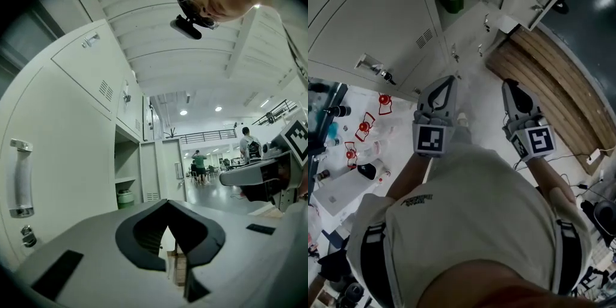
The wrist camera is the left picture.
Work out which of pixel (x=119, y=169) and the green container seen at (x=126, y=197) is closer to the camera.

the green container seen at (x=126, y=197)

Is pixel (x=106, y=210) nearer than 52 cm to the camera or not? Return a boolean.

true

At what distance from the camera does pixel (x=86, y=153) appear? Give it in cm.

roughly 20.6 cm

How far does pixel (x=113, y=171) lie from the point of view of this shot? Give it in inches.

roughly 11.8 in

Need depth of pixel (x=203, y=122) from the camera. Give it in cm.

roughly 503.7 cm

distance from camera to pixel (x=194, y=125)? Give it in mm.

roughly 5157 mm

